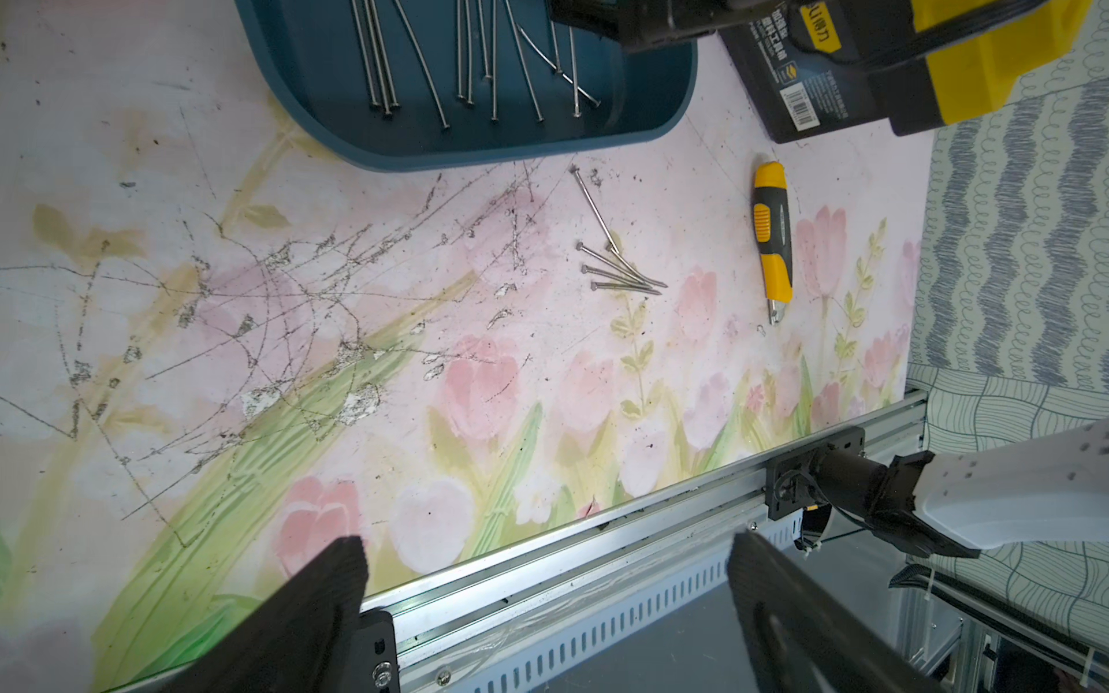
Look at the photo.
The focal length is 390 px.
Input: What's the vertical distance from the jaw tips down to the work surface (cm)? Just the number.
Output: 18.9
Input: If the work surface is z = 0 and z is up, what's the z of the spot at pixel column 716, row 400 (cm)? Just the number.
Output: 0.0
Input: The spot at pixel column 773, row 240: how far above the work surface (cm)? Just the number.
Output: 1.8
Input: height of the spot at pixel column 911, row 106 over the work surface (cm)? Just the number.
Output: 11.9
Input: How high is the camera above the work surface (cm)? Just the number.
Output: 26.6
